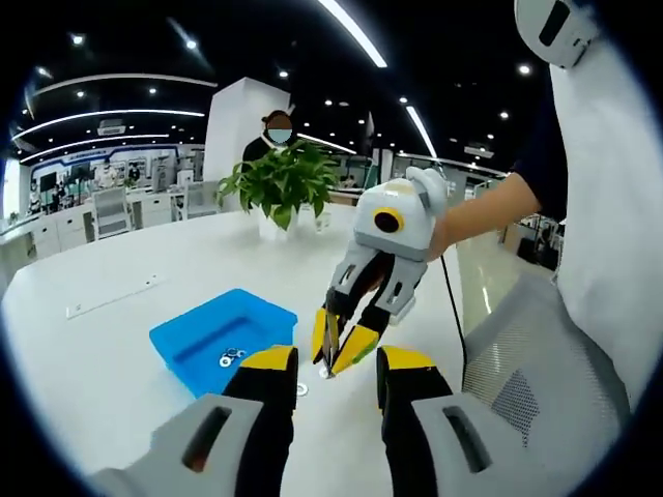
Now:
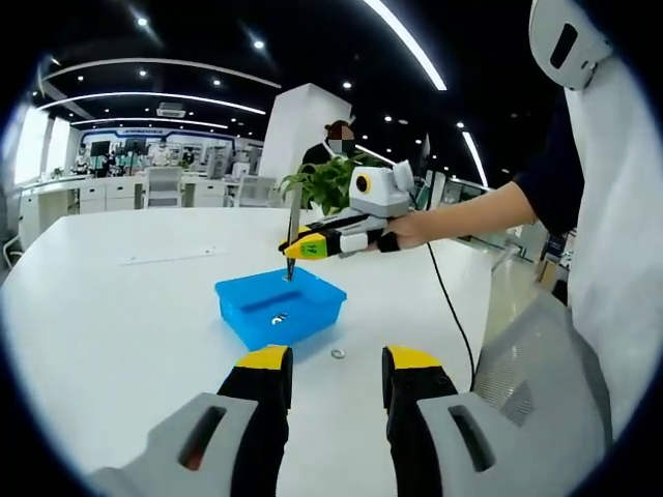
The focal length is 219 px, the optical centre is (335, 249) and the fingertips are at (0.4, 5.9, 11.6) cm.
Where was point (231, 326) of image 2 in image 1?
[177, 375]
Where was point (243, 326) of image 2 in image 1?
[187, 375]
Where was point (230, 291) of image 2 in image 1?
[166, 337]
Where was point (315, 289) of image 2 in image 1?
[263, 313]
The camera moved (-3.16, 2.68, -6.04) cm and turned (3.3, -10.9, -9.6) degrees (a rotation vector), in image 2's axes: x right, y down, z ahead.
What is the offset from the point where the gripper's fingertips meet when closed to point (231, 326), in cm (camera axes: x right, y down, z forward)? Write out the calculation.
Match in image 1: (177, 375)
Lens distortion: too large to triangulate
Estimated depth ≈ 26.2 cm
Right of the camera ≈ -14.3 cm
Down from the camera ≈ 10.6 cm
Offset = (right, down, depth) - fingertips = (-14.3, 10.6, 26.2) - (0.4, 5.9, 11.6) = (-14.7, 4.7, 14.6) cm
Between the fingers? no
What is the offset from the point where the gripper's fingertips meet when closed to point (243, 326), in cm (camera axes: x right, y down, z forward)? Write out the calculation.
Match in image 1: (187, 375)
Lens distortion: too large to triangulate
Estimated depth ≈ 22.7 cm
Right of the camera ≈ -10.7 cm
Down from the camera ≈ 9.0 cm
Offset = (right, down, depth) - fingertips = (-10.7, 9.0, 22.7) - (0.4, 5.9, 11.6) = (-11.1, 3.1, 11.1) cm
Between the fingers? no
